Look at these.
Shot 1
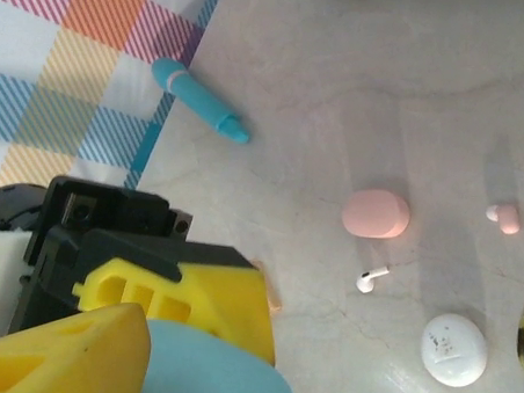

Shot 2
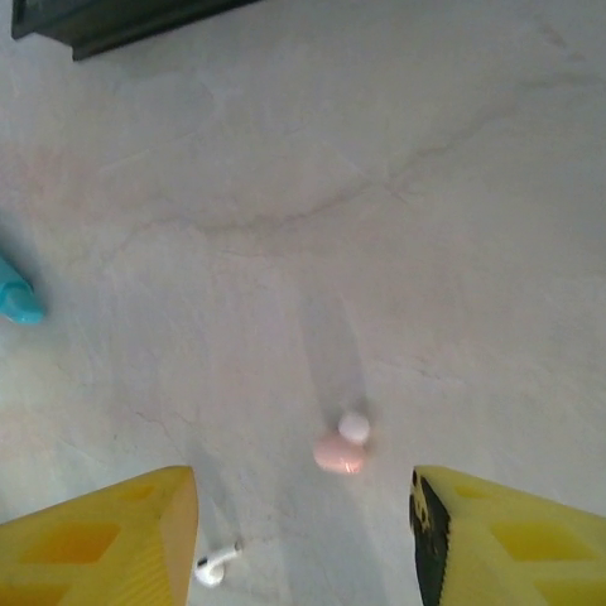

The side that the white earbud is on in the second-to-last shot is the right.
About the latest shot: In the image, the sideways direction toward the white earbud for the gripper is left.
